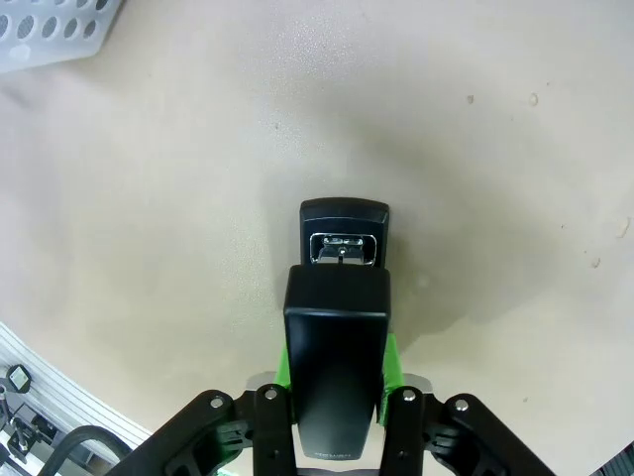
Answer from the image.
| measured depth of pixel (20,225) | 0.156 metres |
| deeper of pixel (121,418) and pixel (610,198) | pixel (121,418) |
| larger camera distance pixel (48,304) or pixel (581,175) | pixel (48,304) |
